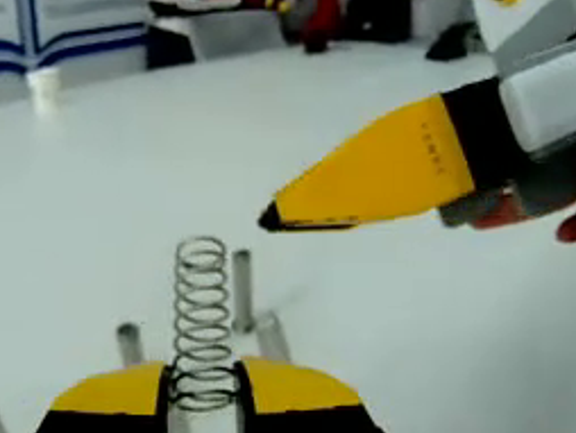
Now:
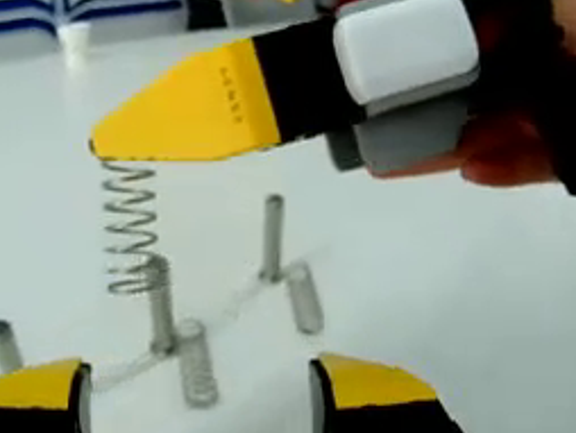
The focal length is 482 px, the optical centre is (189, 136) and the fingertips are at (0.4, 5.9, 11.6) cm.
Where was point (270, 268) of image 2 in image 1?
[243, 319]
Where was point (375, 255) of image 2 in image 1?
[346, 302]
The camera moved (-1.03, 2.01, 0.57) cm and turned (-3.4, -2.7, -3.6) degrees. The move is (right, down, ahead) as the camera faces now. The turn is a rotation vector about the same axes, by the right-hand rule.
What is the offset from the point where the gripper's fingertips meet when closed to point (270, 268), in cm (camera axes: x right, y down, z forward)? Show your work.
Match in image 1: (243, 319)
Lens distortion: too large to triangulate
Depth ~ 29.2 cm
Right of the camera ~ 5.1 cm
Down from the camera ~ 8.3 cm
From the fingertips = (right, down, depth) - fingertips = (5.1, 8.3, 29.2) - (0.4, 5.9, 11.6) = (4.7, 2.4, 17.6) cm
If I closed now, would that point be between the fingertips? no
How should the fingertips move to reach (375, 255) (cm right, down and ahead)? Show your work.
Match in image 1: (346, 302)
Lens distortion: too large to triangulate
Depth ~ 31.3 cm
Right of the camera ~ 13.0 cm
Down from the camera ~ 8.3 cm
From the fingertips = (right, down, depth) - fingertips = (13.0, 8.3, 31.3) - (0.4, 5.9, 11.6) = (12.6, 2.4, 19.7) cm
If I closed now, would that point be between the fingertips? no
